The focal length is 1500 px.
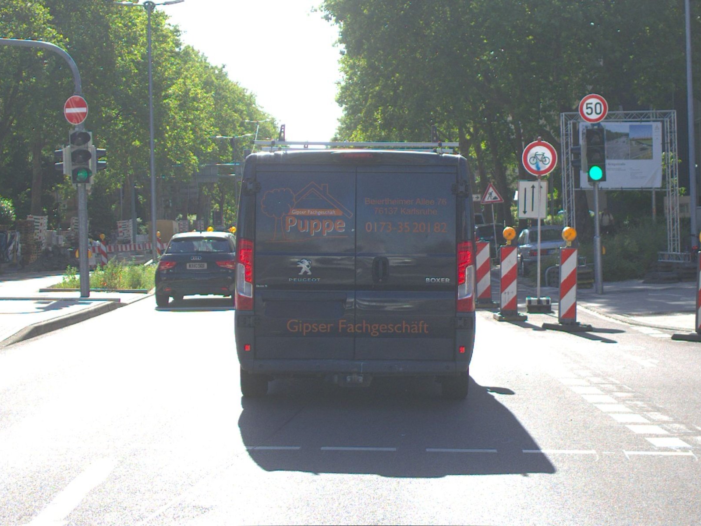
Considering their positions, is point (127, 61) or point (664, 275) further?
point (127, 61)

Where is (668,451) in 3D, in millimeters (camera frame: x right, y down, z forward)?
(2244, 1320, 10593)

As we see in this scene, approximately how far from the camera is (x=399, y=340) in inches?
481

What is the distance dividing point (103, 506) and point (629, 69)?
4156 cm

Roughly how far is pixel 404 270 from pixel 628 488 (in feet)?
11.5

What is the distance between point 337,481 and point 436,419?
9.76ft

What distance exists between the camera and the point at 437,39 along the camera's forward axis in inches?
1965

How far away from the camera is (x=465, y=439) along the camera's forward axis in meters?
11.1

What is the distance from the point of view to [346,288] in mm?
12125

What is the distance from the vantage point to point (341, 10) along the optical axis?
52325mm

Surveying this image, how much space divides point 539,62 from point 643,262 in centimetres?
1445

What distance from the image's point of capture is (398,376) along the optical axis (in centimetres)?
1209

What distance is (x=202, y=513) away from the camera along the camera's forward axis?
834cm

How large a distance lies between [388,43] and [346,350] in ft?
121

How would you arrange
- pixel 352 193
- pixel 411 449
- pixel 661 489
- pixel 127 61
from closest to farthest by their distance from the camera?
pixel 661 489 < pixel 411 449 < pixel 352 193 < pixel 127 61

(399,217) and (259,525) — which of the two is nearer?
(259,525)

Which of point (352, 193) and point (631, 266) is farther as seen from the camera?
point (631, 266)

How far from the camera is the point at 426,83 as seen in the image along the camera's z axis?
170ft

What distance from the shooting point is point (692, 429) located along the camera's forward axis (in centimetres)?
1166

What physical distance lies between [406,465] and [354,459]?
395 mm

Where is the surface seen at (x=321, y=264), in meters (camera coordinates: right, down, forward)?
(-0.23, 0.02, 11.98)

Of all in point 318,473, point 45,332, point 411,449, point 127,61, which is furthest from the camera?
point 127,61

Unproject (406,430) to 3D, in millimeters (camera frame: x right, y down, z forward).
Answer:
(428, 1271, 11506)
